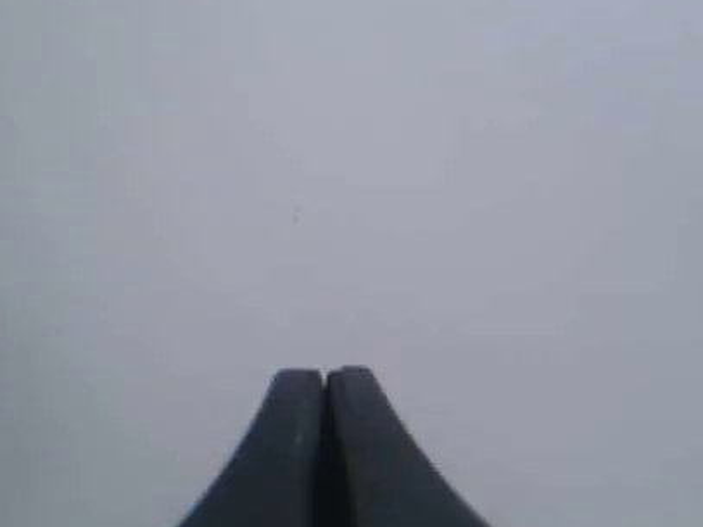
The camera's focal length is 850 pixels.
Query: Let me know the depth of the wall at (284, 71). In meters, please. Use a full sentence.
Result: Measured from the camera, the wall at (284, 71) is 0.397 m away.
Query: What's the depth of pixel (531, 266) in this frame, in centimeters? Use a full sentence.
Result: The distance from the camera to pixel (531, 266) is 40.2 cm.
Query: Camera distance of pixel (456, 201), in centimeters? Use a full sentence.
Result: The estimated depth of pixel (456, 201) from the camera is 40.0 cm.
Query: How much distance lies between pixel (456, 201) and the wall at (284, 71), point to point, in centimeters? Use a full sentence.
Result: As the crow flies, pixel (456, 201) to the wall at (284, 71) is 10.2 cm.
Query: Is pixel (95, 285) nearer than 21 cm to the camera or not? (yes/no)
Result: No.
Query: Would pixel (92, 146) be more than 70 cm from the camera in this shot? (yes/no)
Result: No.
